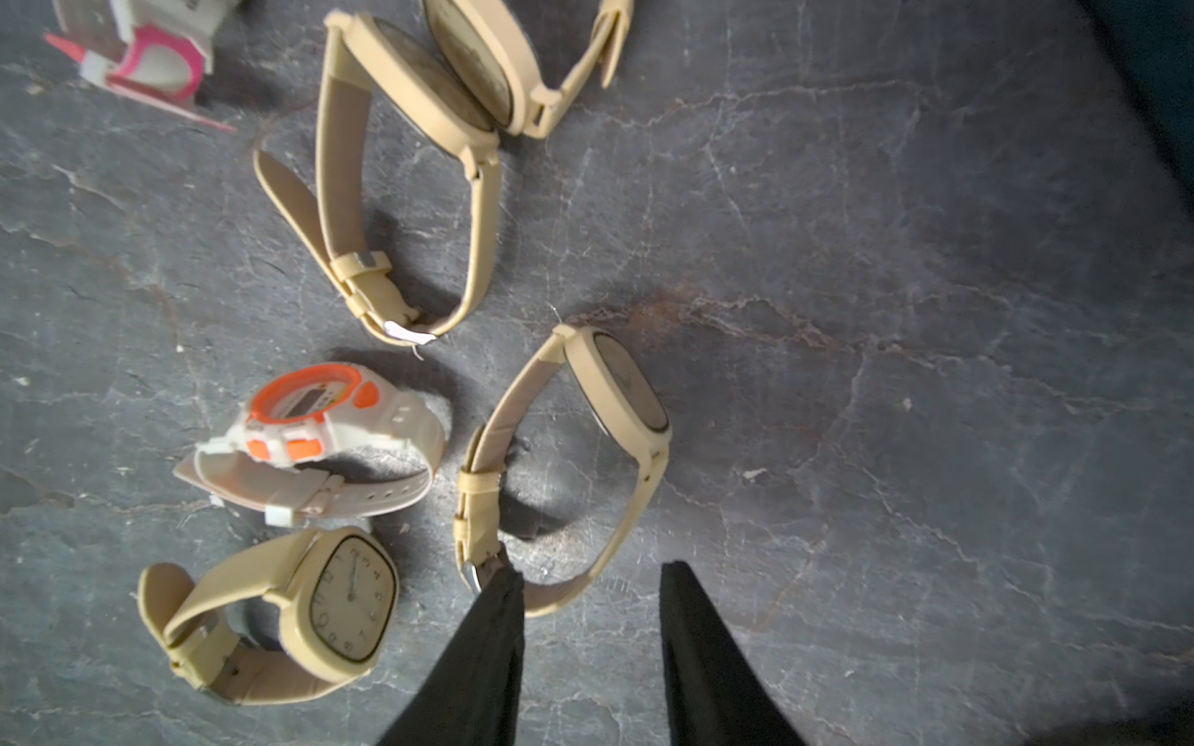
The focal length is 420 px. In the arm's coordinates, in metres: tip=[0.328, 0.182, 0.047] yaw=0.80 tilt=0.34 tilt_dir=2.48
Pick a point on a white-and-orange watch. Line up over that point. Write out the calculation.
White-and-orange watch: pixel (329, 410)
Spot straight below the gripper: (595, 517)
Gap right in the picture ≈ -0.065 m
Gap up in the picture ≈ 0.037 m
Picture right, in the arm's axes = (cos(yaw), sin(yaw)) = (cos(0.80), sin(0.80)) = (0.697, 0.717)
Picture up, in the arm's axes = (-sin(yaw), cos(yaw)) = (-0.717, 0.697)
Move = gap right · picture right + gap up · picture up = -0.065 · (0.697, 0.717) + 0.037 · (-0.717, 0.697) = (-0.072, -0.021) m
Target = tip + move = (0.328, 0.182) + (-0.072, -0.021) = (0.256, 0.161) m
Length of the move = √((-0.072)² + (-0.021)²) = 0.075 m
Already lined up (within 0.02 m)? 0.075 ≥ 0.02, so no
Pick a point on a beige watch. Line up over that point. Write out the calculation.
Beige watch: pixel (325, 576)
Spot straight below the gripper: (595, 517)
Gap right in the picture ≈ -0.074 m
Gap up in the picture ≈ -0.007 m
Picture right, in the arm's axes = (cos(yaw), sin(yaw)) = (cos(0.80), sin(0.80)) = (0.697, 0.717)
Picture up, in the arm's axes = (-sin(yaw), cos(yaw)) = (-0.717, 0.697)
Move = gap right · picture right + gap up · picture up = -0.074 · (0.697, 0.717) + (-0.007) · (-0.717, 0.697) = (-0.047, -0.058) m
Target = tip + move = (0.328, 0.182) + (-0.047, -0.058) = (0.281, 0.124) m
Length of the move = √((-0.047)² + (-0.058)²) = 0.075 m
Already lined up (within 0.02 m)? 0.075 ≥ 0.02, so no
